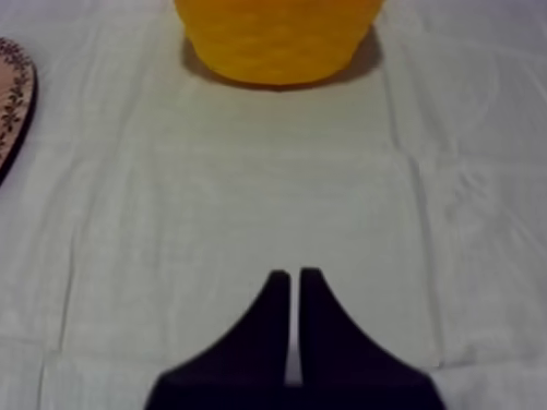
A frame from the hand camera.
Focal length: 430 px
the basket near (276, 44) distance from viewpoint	0.303 m
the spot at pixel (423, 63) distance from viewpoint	0.379 m
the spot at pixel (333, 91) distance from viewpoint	0.353 m
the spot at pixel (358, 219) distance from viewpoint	0.285 m
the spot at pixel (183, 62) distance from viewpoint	0.370 m
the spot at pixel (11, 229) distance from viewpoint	0.276 m
